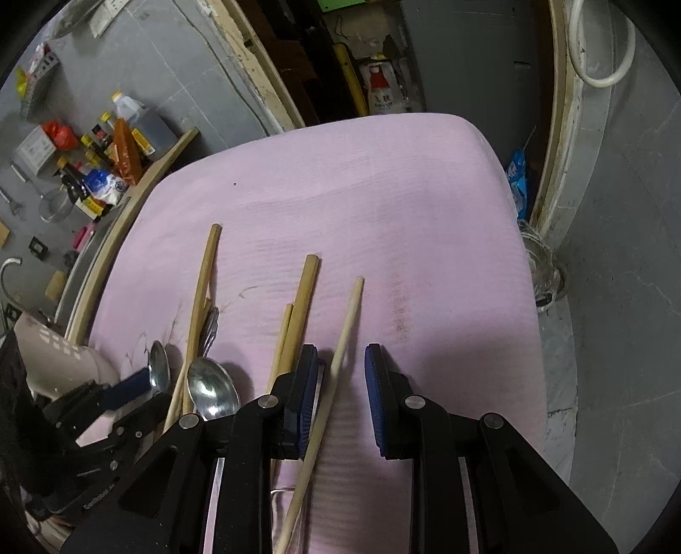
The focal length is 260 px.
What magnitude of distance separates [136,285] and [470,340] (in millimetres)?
312

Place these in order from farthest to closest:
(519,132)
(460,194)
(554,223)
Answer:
(519,132) → (554,223) → (460,194)

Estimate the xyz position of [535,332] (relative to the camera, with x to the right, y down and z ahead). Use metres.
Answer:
(0.094, 0.023, 0.097)

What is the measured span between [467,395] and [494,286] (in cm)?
5.4

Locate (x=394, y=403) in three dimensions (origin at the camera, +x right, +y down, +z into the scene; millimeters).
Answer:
(19, 39, 78)

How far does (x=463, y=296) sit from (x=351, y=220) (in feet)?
0.28

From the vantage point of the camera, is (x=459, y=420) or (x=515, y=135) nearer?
(x=459, y=420)

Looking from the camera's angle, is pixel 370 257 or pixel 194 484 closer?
pixel 194 484

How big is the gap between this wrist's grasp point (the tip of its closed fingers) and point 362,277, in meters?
0.04

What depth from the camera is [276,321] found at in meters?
0.15

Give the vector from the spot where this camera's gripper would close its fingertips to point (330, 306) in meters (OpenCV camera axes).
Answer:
(-0.005, -0.025, 0.010)

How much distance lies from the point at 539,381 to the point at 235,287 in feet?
0.62

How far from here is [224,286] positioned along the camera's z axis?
0.577ft

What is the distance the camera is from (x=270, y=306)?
0.506 feet

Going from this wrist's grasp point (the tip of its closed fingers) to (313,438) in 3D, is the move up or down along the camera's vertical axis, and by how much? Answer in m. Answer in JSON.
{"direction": "down", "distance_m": 0.033}

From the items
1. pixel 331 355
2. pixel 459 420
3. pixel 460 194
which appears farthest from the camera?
pixel 460 194

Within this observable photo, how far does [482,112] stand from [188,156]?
1001 mm

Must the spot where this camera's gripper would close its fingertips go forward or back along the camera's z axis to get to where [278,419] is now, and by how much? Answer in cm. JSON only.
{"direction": "back", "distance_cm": 5.6}

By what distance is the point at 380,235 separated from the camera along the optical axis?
0.15 m

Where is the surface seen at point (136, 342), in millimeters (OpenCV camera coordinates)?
(-190, 54, 189)

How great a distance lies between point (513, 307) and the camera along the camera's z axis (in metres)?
0.10

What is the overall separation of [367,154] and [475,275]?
132 millimetres

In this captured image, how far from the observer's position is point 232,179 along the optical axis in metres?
0.24

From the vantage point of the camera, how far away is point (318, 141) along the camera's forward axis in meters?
0.22

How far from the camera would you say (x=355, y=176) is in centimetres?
18.3

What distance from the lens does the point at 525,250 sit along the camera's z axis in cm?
12.4

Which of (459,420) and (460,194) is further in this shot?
(460,194)
